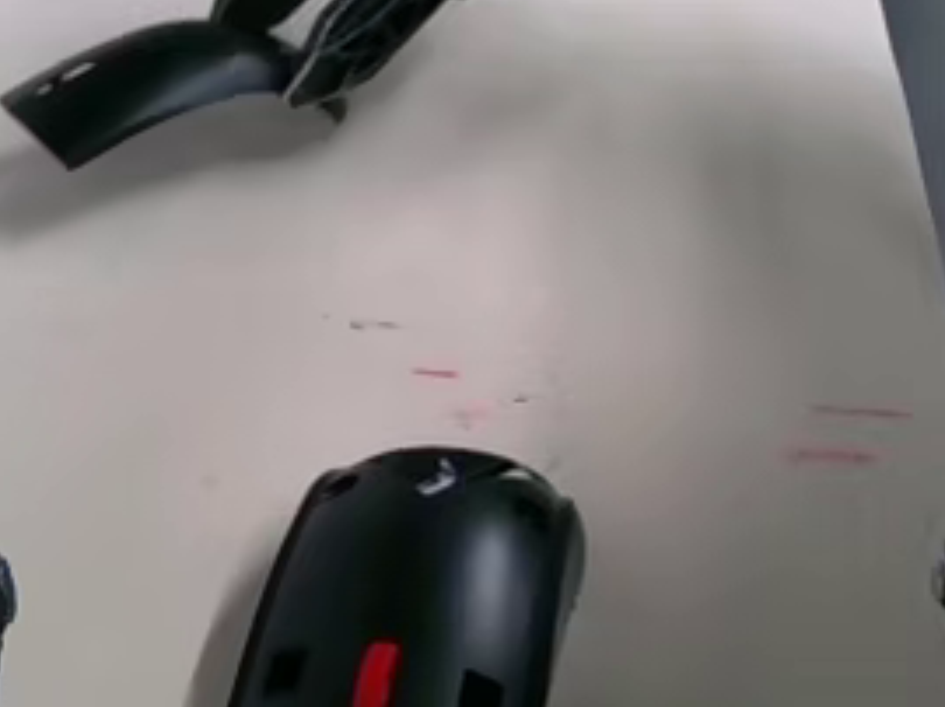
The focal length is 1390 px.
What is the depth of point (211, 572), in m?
0.31
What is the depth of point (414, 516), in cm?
26.8
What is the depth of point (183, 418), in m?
0.36
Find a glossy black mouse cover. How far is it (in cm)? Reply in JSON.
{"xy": [390, 698], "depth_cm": 23.9}
